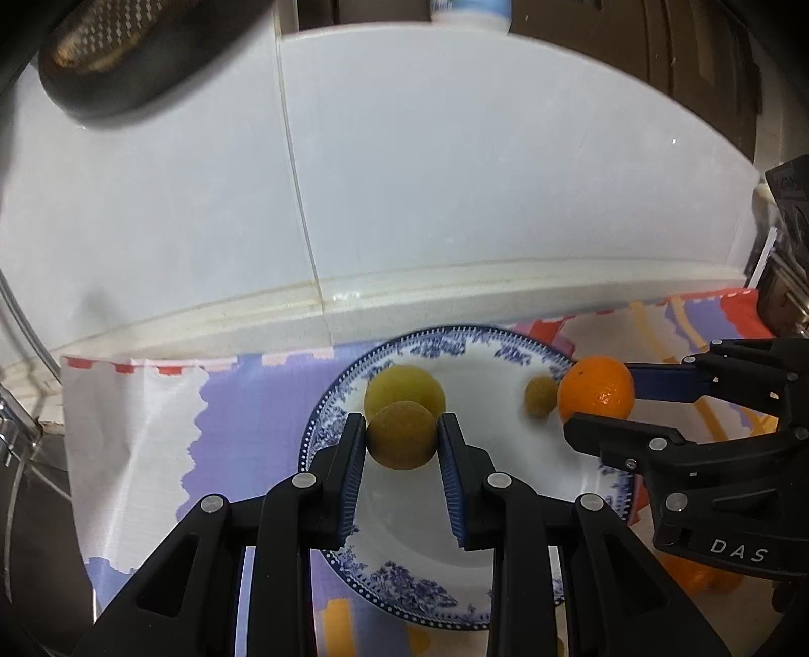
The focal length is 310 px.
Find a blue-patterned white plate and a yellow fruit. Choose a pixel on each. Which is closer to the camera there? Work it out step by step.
Blue-patterned white plate: pixel (403, 560), depth ≈ 13.5 cm
Yellow fruit: pixel (400, 382), depth ≈ 17.7 cm
Compare the depths: 13.5 < 17.7
Answer: blue-patterned white plate
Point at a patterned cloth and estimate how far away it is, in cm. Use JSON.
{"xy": [158, 436], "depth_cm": 19.7}
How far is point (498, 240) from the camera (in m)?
0.229
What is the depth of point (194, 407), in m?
0.219
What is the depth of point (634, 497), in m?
0.146
